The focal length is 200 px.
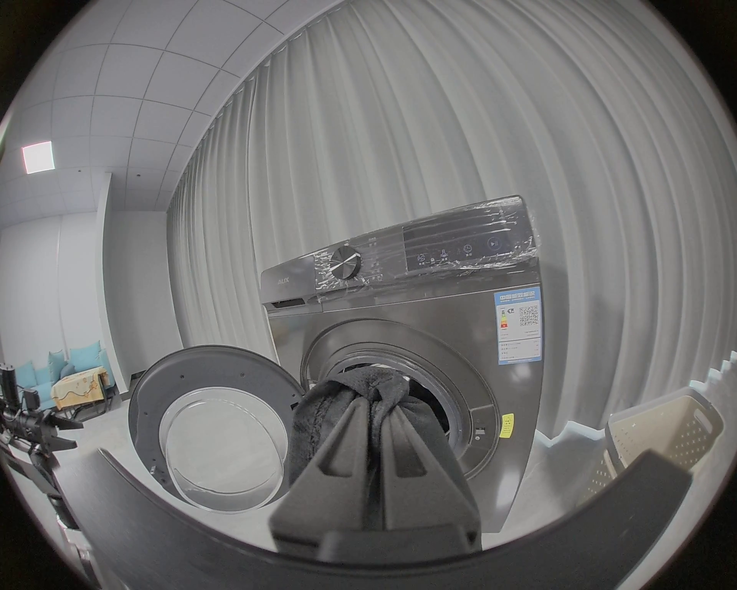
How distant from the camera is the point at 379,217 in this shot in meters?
0.78

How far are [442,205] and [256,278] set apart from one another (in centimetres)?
114.2

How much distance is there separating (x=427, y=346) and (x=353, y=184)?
0.84 meters

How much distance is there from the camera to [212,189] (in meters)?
1.39

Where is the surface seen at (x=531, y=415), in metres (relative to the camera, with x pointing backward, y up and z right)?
(-0.238, -0.199, 0.265)

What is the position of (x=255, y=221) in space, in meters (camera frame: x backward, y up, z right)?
(-1.083, 0.454, -0.705)

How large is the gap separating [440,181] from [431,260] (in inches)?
22.27

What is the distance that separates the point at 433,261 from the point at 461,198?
1.834 ft

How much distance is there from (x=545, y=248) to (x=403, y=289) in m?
0.59

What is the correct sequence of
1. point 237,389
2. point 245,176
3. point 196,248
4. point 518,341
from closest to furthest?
point 518,341, point 237,389, point 245,176, point 196,248

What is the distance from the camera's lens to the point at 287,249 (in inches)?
39.04

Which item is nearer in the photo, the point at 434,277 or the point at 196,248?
the point at 434,277

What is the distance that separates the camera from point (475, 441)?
0.29 meters

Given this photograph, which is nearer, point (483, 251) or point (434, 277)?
point (483, 251)

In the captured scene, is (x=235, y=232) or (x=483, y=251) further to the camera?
(x=235, y=232)

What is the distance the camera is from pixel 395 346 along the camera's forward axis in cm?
34.6

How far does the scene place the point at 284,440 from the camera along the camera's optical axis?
376mm

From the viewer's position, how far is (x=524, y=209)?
21.7cm

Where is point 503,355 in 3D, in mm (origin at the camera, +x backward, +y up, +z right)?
(-255, -89, 198)

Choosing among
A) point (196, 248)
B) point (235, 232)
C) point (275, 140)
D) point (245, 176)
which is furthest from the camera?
point (196, 248)

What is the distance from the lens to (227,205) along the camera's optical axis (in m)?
1.26

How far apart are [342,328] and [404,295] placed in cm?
14.9

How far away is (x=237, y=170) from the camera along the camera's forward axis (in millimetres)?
1137
